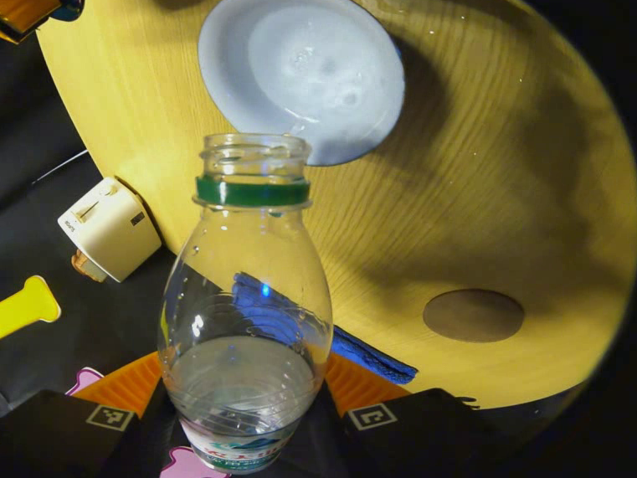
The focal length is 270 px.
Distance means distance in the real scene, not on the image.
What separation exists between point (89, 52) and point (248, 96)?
0.24 meters

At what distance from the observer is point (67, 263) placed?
1.231ft

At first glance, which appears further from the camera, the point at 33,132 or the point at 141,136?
the point at 33,132

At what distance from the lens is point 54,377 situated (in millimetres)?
258

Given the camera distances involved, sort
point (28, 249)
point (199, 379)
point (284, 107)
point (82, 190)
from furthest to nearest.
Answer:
point (82, 190)
point (28, 249)
point (284, 107)
point (199, 379)

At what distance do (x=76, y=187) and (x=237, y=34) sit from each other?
65.6 centimetres

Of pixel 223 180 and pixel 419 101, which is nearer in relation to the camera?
pixel 223 180

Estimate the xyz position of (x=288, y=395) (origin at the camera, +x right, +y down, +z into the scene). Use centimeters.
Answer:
(-0.6, 5.9, 7.5)

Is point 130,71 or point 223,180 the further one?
point 130,71

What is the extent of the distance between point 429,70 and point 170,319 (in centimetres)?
14.7

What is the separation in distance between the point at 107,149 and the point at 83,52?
20.3cm

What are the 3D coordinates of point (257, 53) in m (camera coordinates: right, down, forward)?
(-0.017, -0.081, 0.078)

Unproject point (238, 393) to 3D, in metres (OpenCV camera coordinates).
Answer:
(-0.020, 0.055, 0.068)

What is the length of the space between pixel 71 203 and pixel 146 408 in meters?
0.64

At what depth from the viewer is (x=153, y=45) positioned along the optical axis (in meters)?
0.12

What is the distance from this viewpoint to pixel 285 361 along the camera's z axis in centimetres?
7.6

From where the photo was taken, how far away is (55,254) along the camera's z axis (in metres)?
0.36

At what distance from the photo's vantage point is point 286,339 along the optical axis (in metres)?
0.08

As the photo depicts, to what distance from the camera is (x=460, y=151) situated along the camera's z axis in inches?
4.43

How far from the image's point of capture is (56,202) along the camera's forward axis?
0.39 m

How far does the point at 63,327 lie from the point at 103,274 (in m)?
0.17

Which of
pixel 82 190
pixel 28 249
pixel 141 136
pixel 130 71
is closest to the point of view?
pixel 130 71

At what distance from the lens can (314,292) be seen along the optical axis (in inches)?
3.32
